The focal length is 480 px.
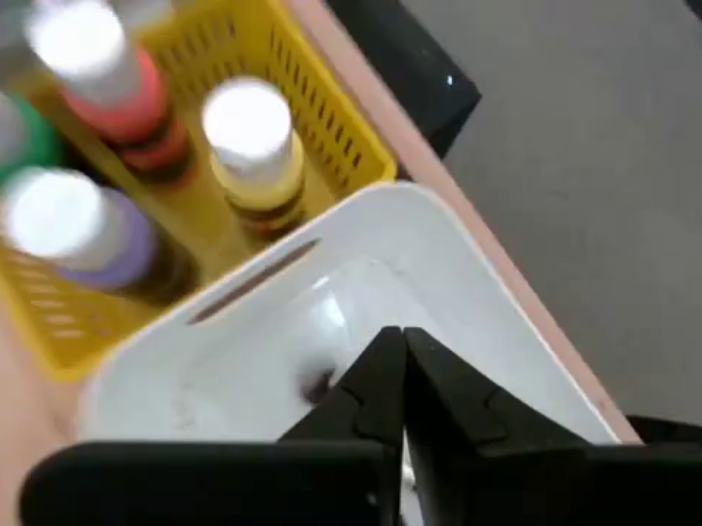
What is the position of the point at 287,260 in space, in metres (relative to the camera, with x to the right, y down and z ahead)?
(-0.024, -0.001, 0.184)

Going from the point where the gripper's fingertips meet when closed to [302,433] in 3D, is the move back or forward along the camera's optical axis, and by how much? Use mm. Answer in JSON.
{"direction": "back", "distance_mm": 49}

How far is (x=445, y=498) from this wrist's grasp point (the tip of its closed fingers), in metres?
0.04

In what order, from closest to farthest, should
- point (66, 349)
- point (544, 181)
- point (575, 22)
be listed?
point (66, 349) < point (544, 181) < point (575, 22)

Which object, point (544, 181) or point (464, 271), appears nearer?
point (464, 271)

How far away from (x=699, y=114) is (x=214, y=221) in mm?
1515

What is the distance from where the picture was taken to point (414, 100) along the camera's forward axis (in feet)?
2.09

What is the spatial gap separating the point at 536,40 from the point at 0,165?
1412 mm

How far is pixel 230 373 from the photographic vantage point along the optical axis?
0.23 metres

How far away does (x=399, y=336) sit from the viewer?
9.8cm

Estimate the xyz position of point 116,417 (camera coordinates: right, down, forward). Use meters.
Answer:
(-0.077, 0.051, 0.156)

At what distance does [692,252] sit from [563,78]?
1.852ft

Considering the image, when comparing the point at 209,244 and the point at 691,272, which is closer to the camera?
the point at 209,244

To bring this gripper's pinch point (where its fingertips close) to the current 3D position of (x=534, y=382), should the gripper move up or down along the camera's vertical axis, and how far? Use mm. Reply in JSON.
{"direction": "down", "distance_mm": 26}

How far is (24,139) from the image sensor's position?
0.16 meters

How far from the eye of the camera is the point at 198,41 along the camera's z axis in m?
0.22

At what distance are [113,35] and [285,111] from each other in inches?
2.32

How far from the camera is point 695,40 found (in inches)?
52.61

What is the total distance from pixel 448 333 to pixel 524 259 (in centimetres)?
98.7

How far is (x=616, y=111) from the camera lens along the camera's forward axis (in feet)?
4.13

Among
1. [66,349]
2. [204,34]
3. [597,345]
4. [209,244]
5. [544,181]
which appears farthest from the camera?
[544,181]

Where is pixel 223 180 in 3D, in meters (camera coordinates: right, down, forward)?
(-0.045, -0.029, 0.170)

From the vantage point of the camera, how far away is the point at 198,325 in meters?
0.18

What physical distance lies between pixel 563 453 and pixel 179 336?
0.16 metres

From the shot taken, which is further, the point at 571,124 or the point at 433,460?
the point at 571,124

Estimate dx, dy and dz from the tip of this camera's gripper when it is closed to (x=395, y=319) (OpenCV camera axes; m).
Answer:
(0.010, 0.009, 0.127)

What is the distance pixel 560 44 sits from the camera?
1.29m
